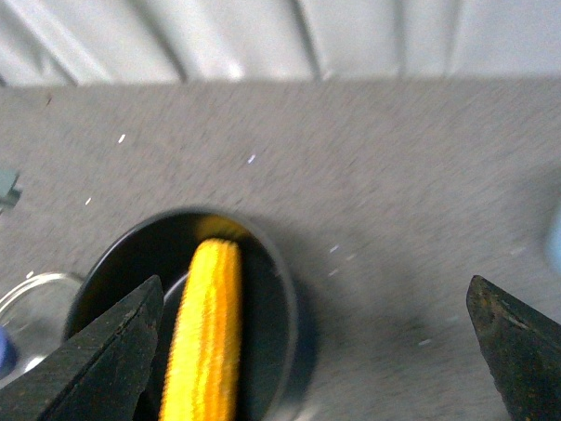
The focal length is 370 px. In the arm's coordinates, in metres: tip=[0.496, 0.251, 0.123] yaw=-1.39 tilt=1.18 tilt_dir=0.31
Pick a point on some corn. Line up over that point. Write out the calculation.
Corn: at (205, 336)
Going straight down, the gripper lands at: (371, 401)
Gap right in the image ≈ -0.113 m
Gap up in the image ≈ 0.040 m
Image right, in the arm's axes = (cos(yaw), sin(yaw)) = (cos(-1.39), sin(-1.39)) = (0.180, -0.984)
Image up, in the arm's axes = (-sin(yaw), cos(yaw)) = (0.984, 0.180)
Move = gap right × image right + gap up × image up = -0.113 × (0.180, -0.984) + 0.040 × (0.984, 0.180) = (0.019, 0.118) m
New position = tip + move = (0.496, 0.251) + (0.019, 0.118) = (0.515, 0.369) m
Distance to move = √(0.019² + 0.118²) = 0.120 m
Lined up already (within 0.02 m)? 0.120 ≥ 0.02, so no
